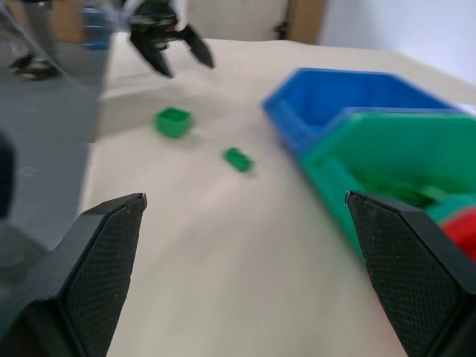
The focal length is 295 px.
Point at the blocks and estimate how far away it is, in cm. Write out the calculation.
Pixel: (172, 121)
Opposite edges: (154, 118), (190, 127)
Span in the image = √((190 - 154)² + (127 - 118)²) = 37 px
True span ≈ 4.2 cm
Depth = focal length × true span / span in the image = 295 × 4.2 / 37 = 33.5 cm
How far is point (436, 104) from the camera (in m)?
0.31
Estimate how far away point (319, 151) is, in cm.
25.9
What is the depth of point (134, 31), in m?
0.34
